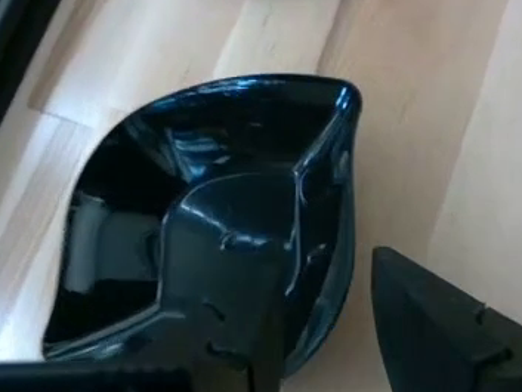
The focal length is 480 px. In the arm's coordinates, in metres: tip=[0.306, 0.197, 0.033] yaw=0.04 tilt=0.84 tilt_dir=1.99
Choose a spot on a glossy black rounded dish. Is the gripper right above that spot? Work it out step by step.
Glossy black rounded dish: pixel (210, 193)
Where the gripper would land: (342, 272)
Offset right in the image ≈ -0.042 m
Offset up in the image ≈ 0.030 m
Image right, in the arm's axes = (cos(yaw), sin(yaw)) = (cos(0.04), sin(0.04)) = (0.999, 0.040)
Image up, in the arm's axes = (-sin(yaw), cos(yaw)) = (-0.040, 0.999)
Move = offset right × image right + offset up × image up = -0.042 × (0.999, 0.040) + 0.030 × (-0.040, 0.999) = (-0.043, 0.028) m
Goal = tip + move = (0.306, 0.197) + (-0.043, 0.028) = (0.263, 0.225) m
Distance to move = √((-0.043)² + 0.028²) = 0.051 m
Lined up (within 0.02 m)? 0.051 ≥ 0.02, so no
